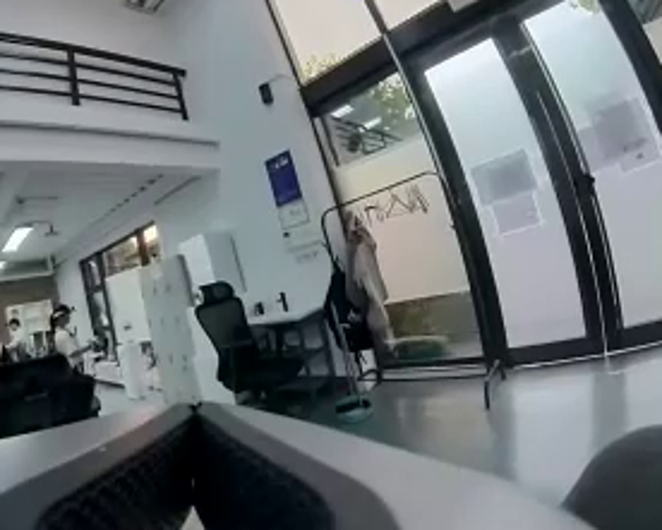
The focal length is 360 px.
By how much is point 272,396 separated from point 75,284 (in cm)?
348.7

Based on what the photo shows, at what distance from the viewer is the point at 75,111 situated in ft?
6.733

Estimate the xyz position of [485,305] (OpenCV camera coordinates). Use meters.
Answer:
(1.108, 0.294, 2.692)

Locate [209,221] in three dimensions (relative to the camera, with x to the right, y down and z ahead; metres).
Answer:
(-1.214, -0.437, 3.528)

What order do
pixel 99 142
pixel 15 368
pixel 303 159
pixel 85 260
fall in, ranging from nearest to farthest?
pixel 15 368 → pixel 99 142 → pixel 303 159 → pixel 85 260

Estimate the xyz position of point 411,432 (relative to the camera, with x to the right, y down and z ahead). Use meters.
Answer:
(0.498, 0.960, 2.122)

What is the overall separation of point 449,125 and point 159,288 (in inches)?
120.67

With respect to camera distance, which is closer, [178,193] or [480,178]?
[480,178]

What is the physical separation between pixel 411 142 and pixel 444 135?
25.6cm

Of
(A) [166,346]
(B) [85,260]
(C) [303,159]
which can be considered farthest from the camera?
(B) [85,260]

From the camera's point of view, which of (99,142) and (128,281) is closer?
(99,142)

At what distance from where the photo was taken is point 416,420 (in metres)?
2.247

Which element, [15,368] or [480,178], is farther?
[480,178]

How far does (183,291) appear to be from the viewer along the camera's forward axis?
330.1 centimetres

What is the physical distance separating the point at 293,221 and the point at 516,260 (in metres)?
1.685

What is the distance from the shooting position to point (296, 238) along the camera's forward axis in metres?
3.044

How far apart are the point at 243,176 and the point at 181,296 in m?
1.333

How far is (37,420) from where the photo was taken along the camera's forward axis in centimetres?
114.4

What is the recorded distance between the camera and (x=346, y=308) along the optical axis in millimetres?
2703

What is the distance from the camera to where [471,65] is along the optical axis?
2.418m

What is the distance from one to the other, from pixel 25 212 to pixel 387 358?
409.9 centimetres

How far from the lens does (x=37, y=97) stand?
1984 millimetres

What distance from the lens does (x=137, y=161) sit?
2558mm
